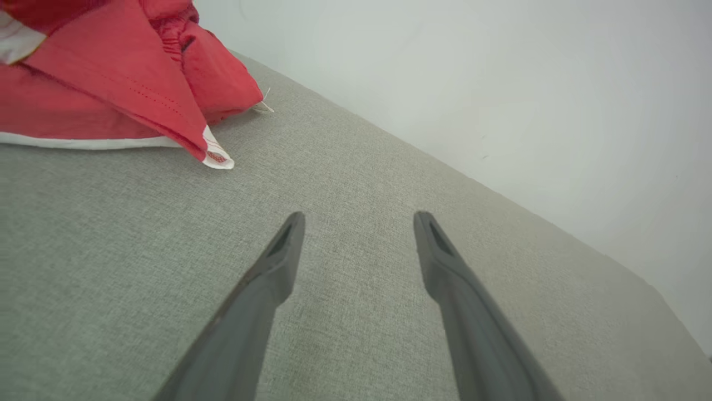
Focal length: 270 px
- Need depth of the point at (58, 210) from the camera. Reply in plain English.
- The camera's distance to the point at (58, 210) comes out to 6.0 in.
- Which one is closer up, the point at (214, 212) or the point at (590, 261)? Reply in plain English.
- Between the point at (214, 212) and the point at (590, 261), the one more in the foreground is the point at (214, 212).
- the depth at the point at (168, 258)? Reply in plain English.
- Looking through the camera, the point at (168, 258) is about 6.4 in away.
